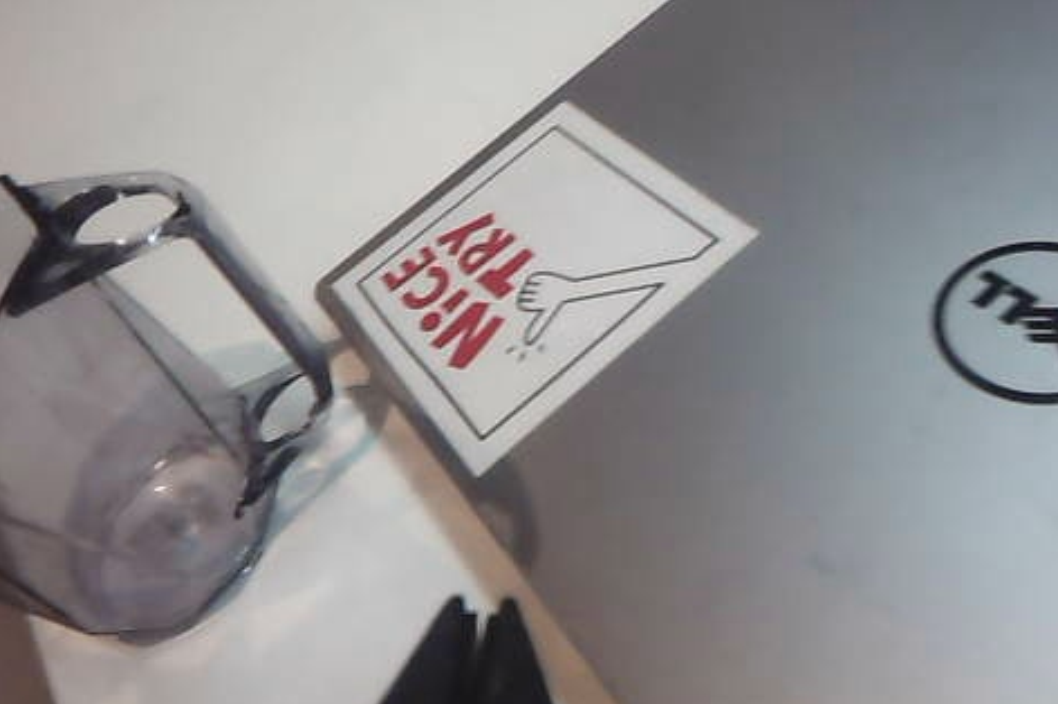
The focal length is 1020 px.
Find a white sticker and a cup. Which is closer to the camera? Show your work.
White sticker: at (534, 281), depth ≈ 27.1 cm
Cup: at (77, 427), depth ≈ 22.7 cm
Depths: 22.7 < 27.1
Answer: cup
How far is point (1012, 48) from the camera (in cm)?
26.2
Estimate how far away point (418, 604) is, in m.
0.244
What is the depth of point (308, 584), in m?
0.260
